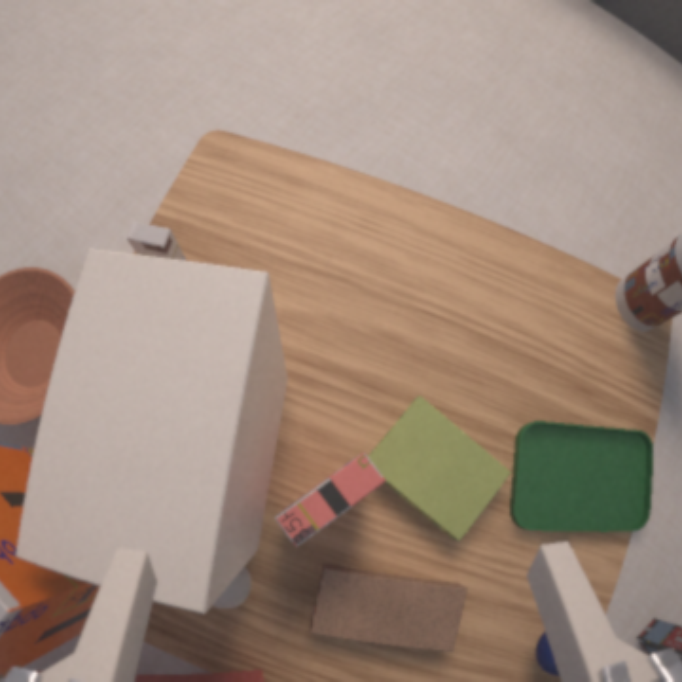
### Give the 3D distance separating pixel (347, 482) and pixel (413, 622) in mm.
134

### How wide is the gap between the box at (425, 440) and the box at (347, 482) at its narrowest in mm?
6

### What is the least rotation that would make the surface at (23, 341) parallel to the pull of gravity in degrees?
90

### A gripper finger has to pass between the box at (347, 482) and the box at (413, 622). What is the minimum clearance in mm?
29

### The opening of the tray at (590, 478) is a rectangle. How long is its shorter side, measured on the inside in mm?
78

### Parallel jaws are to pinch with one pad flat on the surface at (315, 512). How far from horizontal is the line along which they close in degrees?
90

